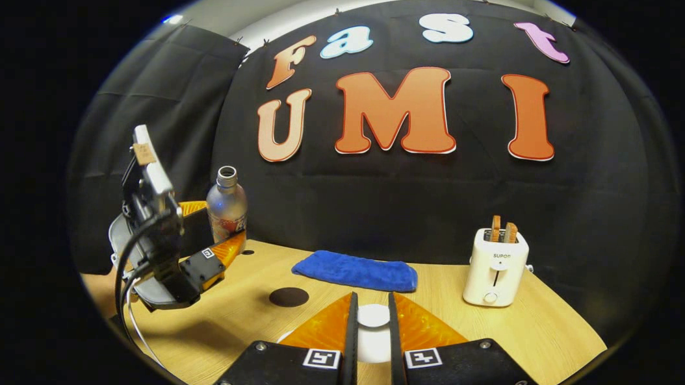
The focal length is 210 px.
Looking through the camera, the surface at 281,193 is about 79.4cm away.
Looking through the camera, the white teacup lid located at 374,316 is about 10.9cm away.
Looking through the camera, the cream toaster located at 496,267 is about 27.7cm away.
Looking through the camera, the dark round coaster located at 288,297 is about 42.9cm away.
